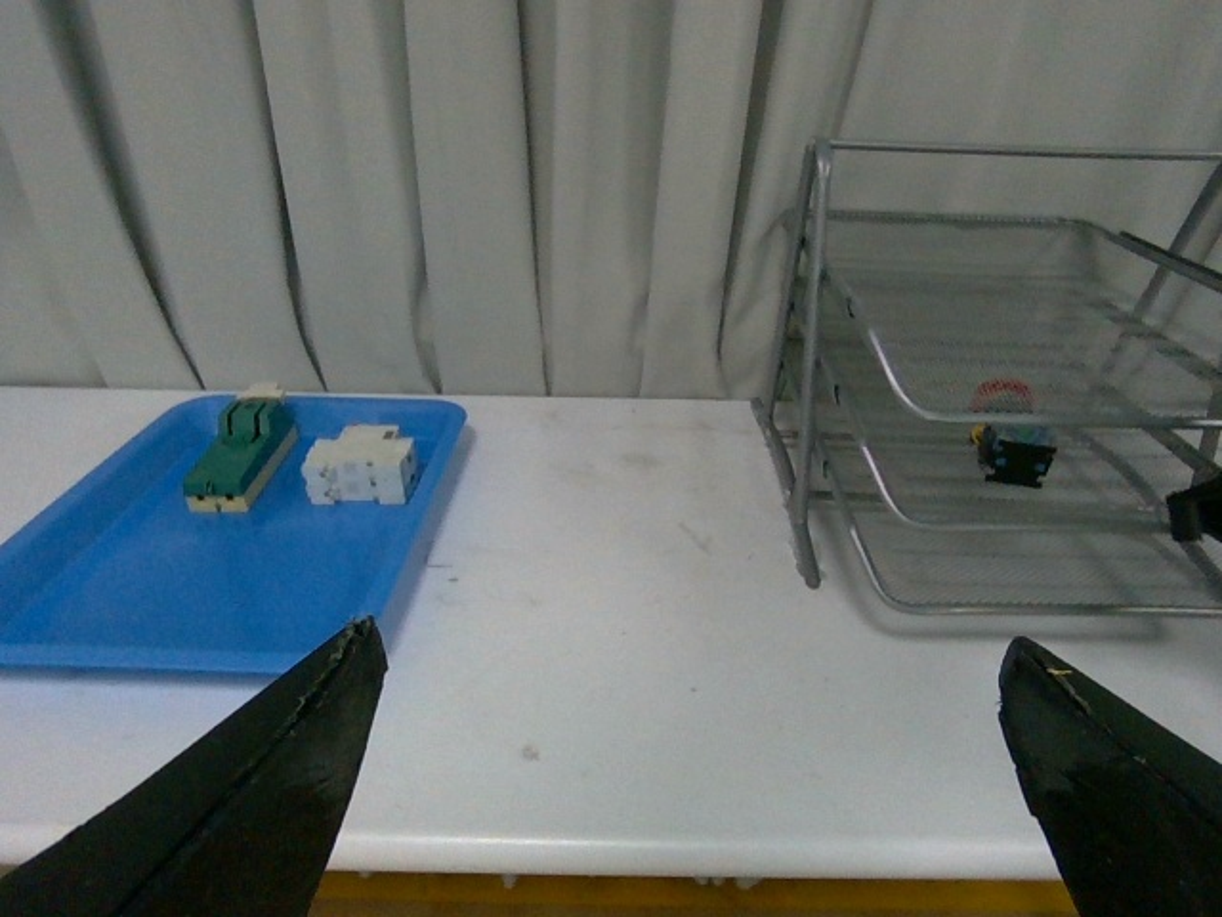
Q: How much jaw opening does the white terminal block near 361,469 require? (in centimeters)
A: 8.3 centimeters
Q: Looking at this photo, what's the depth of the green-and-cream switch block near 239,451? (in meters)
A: 0.591 meters
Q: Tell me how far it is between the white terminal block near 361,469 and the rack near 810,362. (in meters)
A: 0.329 meters
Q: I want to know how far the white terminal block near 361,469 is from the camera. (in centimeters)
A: 56.6 centimeters
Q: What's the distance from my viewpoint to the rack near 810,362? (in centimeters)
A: 48.4 centimeters
